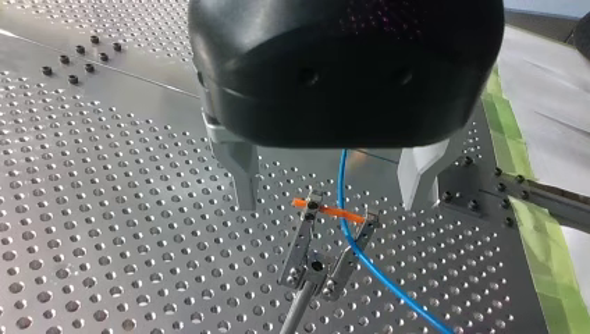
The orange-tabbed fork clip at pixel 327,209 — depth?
About 18.0 centimeters.

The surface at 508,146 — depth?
About 58.4 centimeters.

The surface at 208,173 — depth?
About 40.9 centimeters.

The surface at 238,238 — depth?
About 36.1 centimeters.

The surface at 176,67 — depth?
About 53.1 centimeters.

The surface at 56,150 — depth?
About 38.3 centimeters.

